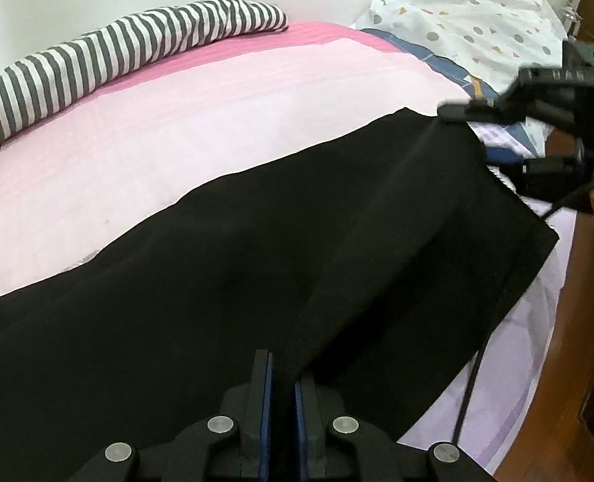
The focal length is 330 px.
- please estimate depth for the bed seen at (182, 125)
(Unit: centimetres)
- approximately 32.0 centimetres
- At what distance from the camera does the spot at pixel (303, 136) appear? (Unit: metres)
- approximately 0.336 metres
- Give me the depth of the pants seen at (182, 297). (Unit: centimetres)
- approximately 16.1 centimetres
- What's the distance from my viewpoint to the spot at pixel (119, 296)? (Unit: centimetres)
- approximately 15.5 centimetres
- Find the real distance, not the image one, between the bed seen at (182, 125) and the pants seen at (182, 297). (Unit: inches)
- approximately 8.9 inches
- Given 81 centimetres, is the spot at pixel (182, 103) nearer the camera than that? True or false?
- true
